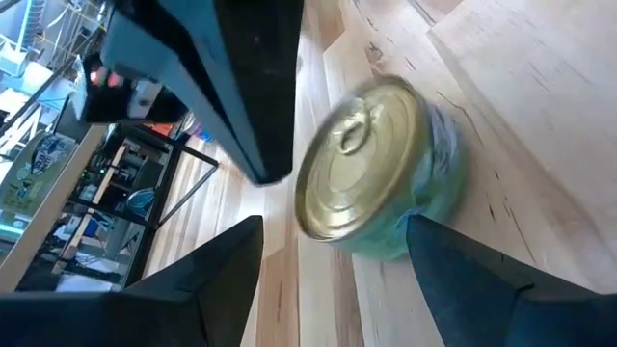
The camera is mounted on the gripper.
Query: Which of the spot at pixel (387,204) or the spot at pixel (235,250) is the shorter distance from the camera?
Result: The spot at pixel (235,250).
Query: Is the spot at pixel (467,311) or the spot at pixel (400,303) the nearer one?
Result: The spot at pixel (467,311).
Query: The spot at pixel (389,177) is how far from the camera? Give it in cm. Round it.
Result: About 11 cm.
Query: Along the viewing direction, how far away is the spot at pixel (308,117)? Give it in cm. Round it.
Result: About 25 cm.
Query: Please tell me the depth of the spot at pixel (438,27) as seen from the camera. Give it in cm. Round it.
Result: About 17 cm.
